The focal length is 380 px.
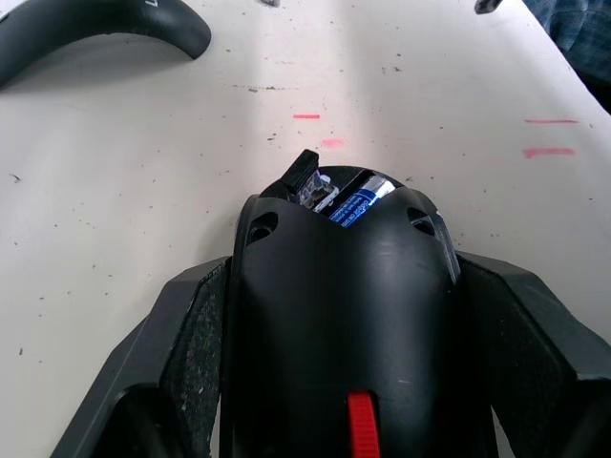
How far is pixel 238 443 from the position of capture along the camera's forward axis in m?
0.073

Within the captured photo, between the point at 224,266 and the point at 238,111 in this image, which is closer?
the point at 224,266

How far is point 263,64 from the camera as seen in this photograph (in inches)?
7.64

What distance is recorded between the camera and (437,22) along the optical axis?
22.8 cm

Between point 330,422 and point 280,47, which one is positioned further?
point 280,47

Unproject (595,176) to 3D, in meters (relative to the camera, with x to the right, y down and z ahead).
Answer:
(0.115, -0.021, 0.147)

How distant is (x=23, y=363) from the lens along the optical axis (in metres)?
0.101

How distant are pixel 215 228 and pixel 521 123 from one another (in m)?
0.143

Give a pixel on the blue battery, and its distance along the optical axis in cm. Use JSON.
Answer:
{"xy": [358, 204], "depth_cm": 9.8}

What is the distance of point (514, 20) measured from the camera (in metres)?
0.231

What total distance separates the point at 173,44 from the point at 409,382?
0.197 m

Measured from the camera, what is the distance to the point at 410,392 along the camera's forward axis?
0.072 metres

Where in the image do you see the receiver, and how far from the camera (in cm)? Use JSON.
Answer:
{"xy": [313, 190], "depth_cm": 10.7}

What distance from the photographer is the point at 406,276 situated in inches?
3.30

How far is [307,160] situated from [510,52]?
169 mm

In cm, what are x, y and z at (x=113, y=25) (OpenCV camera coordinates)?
(-9.2, -9.8, 17.8)

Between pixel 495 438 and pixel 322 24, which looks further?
pixel 322 24

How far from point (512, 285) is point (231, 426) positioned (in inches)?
2.40

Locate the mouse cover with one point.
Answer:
(115, 16)

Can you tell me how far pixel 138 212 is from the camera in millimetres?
132
